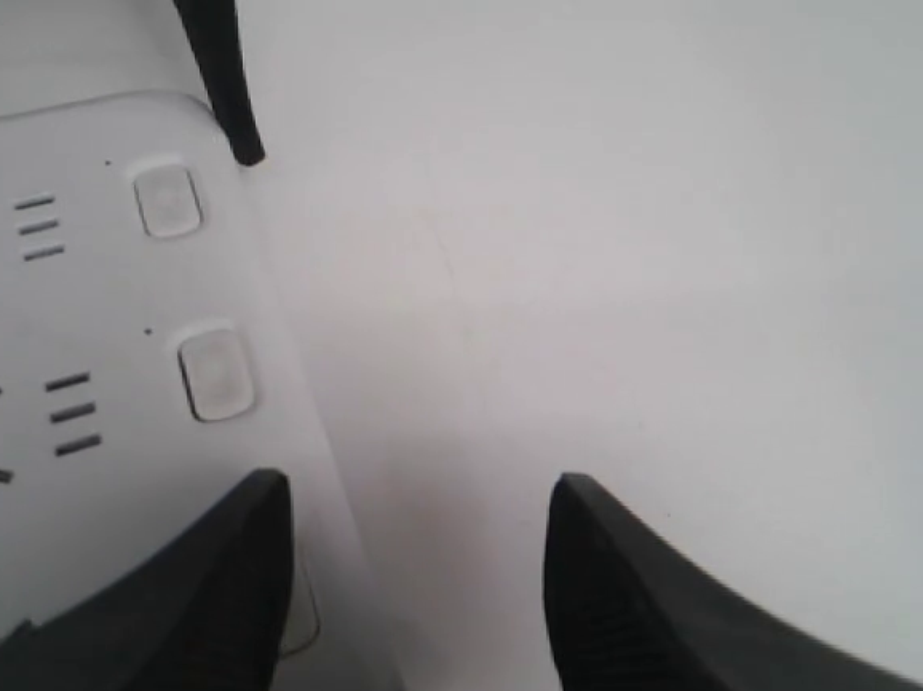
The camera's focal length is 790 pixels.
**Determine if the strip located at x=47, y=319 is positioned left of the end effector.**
Yes.

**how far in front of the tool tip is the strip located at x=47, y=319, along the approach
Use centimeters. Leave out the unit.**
3.9

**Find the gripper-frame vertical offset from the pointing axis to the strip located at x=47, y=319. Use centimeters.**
2.8 up

